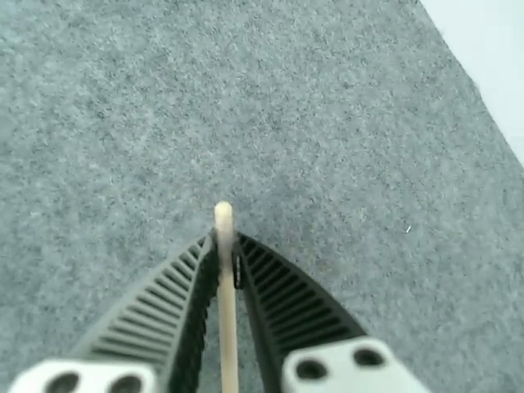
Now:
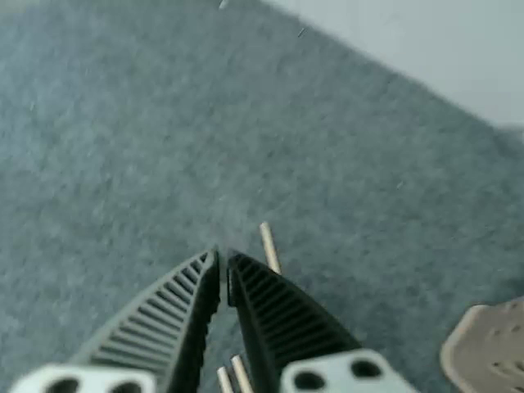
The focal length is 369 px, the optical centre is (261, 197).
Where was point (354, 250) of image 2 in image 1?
hidden
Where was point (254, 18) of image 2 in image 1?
out of view
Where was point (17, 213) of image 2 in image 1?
out of view
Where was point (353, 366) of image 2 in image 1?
on the gripper
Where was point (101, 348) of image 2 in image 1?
on the gripper
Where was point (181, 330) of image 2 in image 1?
on the gripper
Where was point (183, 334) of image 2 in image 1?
on the gripper
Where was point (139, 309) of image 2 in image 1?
on the gripper
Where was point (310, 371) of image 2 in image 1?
on the gripper
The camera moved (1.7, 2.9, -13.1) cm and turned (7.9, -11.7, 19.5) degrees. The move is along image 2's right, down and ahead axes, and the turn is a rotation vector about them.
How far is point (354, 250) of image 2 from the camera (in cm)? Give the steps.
Same point in image 1: hidden, so can't triangulate
Depth by eye ~ 30.0 cm
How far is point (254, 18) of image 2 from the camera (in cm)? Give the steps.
Same point in image 1: out of view, so can't triangulate
Depth by eye ~ 42.9 cm
